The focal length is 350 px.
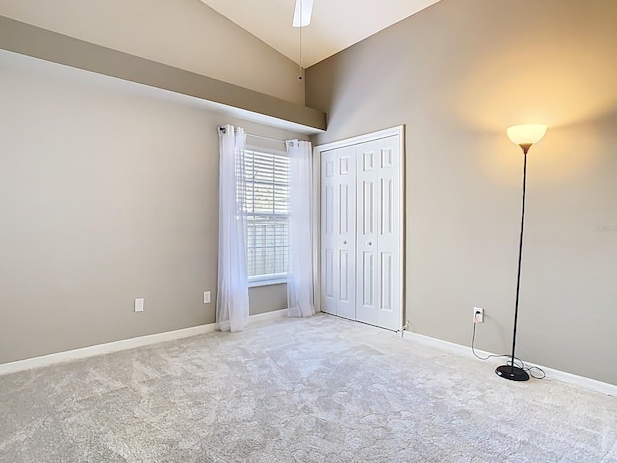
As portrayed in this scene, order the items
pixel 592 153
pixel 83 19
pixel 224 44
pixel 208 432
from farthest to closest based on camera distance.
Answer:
pixel 224 44 > pixel 83 19 > pixel 592 153 > pixel 208 432

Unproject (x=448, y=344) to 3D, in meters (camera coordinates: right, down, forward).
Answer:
(1.33, 1.07, 3.30)

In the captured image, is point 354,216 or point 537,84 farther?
point 354,216

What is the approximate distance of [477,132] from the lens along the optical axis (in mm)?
3096

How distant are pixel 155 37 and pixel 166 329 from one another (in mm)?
2932

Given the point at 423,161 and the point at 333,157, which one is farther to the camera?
the point at 333,157

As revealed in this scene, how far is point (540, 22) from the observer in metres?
2.68

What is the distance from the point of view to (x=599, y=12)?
2.41 metres

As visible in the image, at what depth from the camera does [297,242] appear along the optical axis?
4.47 meters

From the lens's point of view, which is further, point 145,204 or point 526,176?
point 145,204

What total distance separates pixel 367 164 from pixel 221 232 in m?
1.84

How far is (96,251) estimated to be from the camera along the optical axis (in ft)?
10.3

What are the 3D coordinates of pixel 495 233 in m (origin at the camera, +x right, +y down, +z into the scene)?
(1.61, 0.02, 2.98)

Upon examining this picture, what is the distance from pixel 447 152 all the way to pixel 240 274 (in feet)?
8.21

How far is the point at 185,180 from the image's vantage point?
370 centimetres

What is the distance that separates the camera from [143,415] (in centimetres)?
212

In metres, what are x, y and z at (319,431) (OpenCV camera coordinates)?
(0.06, 1.11, 1.95)

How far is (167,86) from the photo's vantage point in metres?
3.20

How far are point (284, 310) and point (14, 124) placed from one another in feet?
10.7

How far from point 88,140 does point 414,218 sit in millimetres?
3147

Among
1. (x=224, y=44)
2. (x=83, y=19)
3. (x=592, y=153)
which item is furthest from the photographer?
(x=224, y=44)

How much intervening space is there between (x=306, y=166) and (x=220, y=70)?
1493mm

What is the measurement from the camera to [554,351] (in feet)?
8.70
